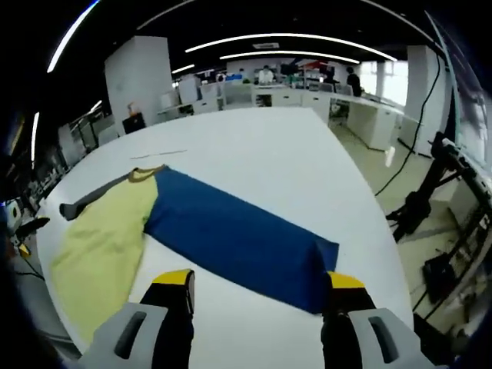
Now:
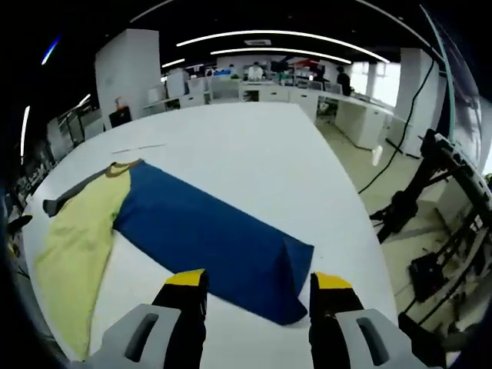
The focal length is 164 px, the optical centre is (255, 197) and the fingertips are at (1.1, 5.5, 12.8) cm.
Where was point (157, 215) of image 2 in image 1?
[188, 219]
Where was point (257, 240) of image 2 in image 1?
[287, 239]
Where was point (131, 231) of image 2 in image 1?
[163, 235]
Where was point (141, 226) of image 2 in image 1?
[173, 230]
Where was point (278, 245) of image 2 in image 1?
[307, 244]
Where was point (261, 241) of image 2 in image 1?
[291, 240]
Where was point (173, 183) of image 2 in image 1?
[201, 188]
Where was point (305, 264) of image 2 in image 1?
[333, 260]
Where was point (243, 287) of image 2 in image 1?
[276, 283]
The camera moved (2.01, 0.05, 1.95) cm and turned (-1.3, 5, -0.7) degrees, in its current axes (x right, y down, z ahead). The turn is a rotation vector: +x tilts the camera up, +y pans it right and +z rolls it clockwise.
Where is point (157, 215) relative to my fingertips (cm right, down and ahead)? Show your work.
Same point in image 1: (188, 219)
Lens distortion: too large to triangulate
Depth ≈ 21.3 cm
Right of the camera ≈ -14.7 cm
Down from the camera ≈ 2.8 cm
From the fingertips = (right, down, depth) - fingertips = (-14.7, 2.8, 21.3) - (1.1, 5.5, 12.8) = (-15.8, -2.7, 8.5) cm
Between the fingers? no
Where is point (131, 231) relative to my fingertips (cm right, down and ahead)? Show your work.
Same point in image 1: (163, 235)
Lens distortion: too large to triangulate
Depth ≈ 18.6 cm
Right of the camera ≈ -18.3 cm
Down from the camera ≈ 5.1 cm
From the fingertips = (right, down, depth) - fingertips = (-18.3, 5.1, 18.6) - (1.1, 5.5, 12.8) = (-19.4, -0.4, 5.8) cm
Between the fingers? no
